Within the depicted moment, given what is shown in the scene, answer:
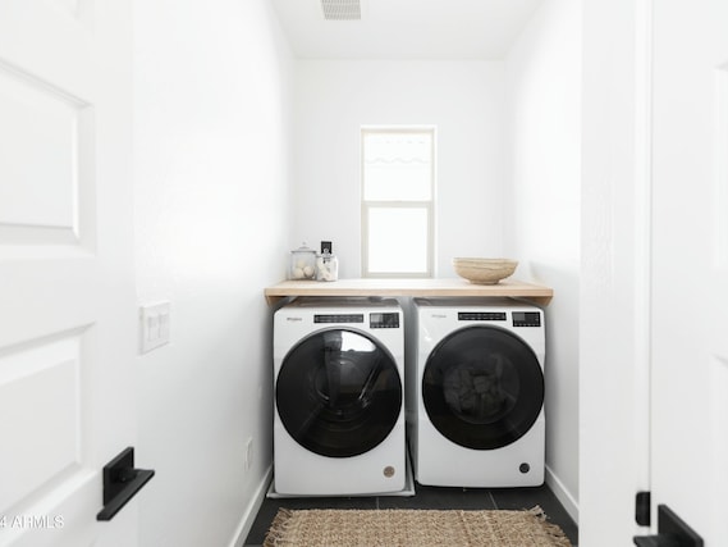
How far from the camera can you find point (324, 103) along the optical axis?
118 inches

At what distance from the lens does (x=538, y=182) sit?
2.33 m

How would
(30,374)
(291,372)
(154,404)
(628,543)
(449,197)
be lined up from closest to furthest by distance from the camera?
(30,374)
(628,543)
(154,404)
(291,372)
(449,197)

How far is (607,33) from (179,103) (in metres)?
1.11

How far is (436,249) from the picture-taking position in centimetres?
300

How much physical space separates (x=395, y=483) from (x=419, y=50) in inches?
109

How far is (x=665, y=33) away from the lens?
586 millimetres

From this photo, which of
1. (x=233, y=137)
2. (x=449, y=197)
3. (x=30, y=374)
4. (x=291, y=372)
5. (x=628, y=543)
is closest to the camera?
(x=30, y=374)

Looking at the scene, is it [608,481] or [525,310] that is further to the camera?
[525,310]

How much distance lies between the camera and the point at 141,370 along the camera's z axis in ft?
3.33

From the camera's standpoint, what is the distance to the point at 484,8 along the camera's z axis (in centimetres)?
233

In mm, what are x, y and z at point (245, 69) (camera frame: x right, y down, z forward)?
(-529, -911, 1830)

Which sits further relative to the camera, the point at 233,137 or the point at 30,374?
the point at 233,137

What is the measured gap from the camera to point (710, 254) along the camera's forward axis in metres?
0.51

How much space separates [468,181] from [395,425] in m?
1.84

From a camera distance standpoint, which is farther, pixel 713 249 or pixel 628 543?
pixel 628 543

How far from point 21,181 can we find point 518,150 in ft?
8.77

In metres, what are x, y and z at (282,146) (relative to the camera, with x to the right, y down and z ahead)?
(-0.51, -0.80, 2.56)

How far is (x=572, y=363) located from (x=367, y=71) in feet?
7.91

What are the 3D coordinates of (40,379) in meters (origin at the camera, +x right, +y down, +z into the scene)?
(-0.40, 0.13, 0.52)

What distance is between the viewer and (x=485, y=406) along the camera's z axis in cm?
208

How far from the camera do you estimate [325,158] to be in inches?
118

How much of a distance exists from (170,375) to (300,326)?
3.11ft
